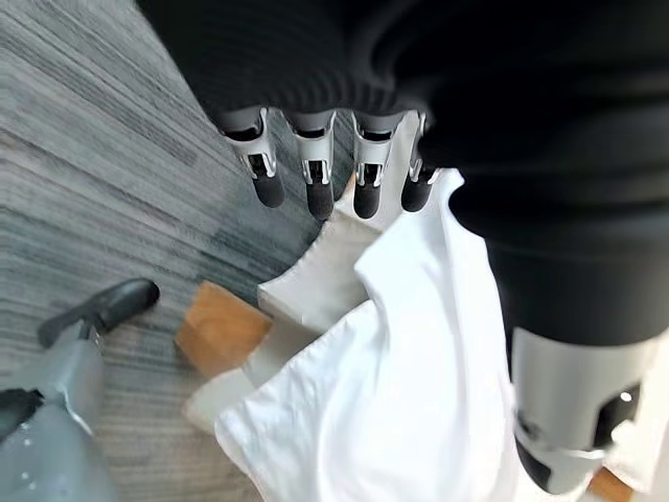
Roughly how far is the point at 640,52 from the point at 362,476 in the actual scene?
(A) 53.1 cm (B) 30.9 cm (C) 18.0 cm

B

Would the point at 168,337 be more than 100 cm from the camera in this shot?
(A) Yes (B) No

B

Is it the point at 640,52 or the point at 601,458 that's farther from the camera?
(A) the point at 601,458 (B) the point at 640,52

A

